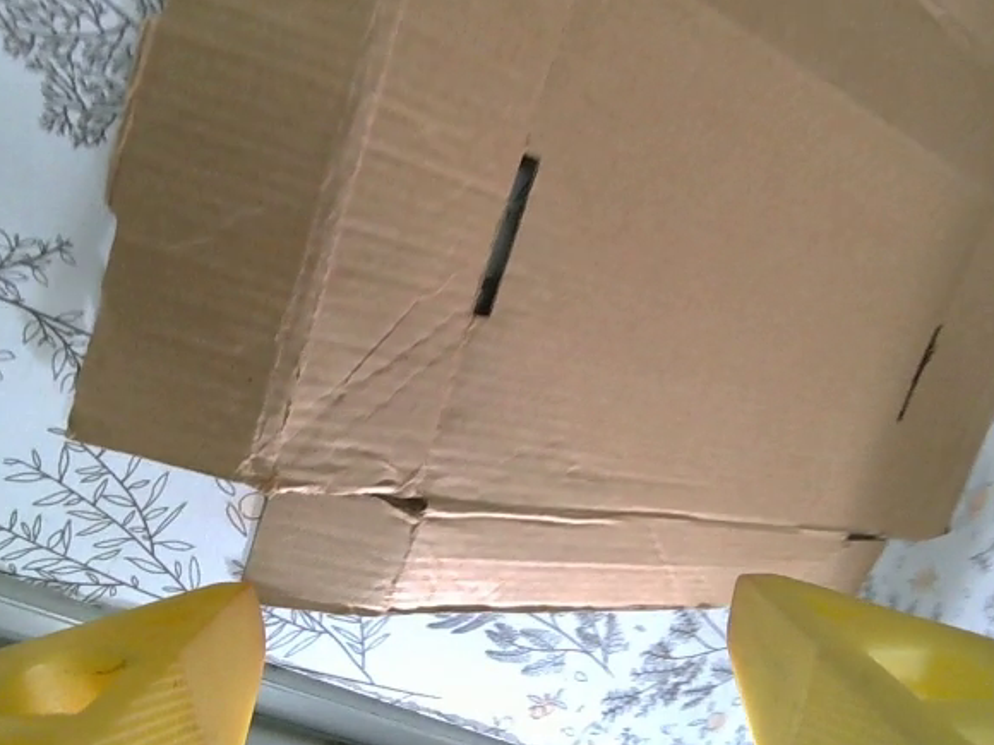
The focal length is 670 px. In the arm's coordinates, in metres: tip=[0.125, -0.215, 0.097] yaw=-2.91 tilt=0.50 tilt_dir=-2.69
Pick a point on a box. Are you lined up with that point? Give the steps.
Box: at (609, 288)
Going straight down, the gripper lands at: (339, 414)
Error right in the image ≈ 0.077 m
Error up in the image ≈ 0.019 m
Image right, in the arm's axes = (cos(yaw), sin(yaw)) = (cos(-2.91), sin(-2.91)) = (-0.973, -0.230)
Image up, in the arm's axes = (-sin(yaw), cos(yaw)) = (0.230, -0.973)
Move = error right × image right + error up × image up = 0.077 × (-0.973, -0.230) + 0.019 × (0.230, -0.973) = (-0.071, -0.036) m
Target = tip + move = (0.125, -0.215) + (-0.071, -0.036) = (0.054, -0.251) m
Distance to move = √((-0.071)² + (-0.036)²) = 0.080 m
Lined up (within 0.02 m)? 0.080 ≥ 0.02, so no
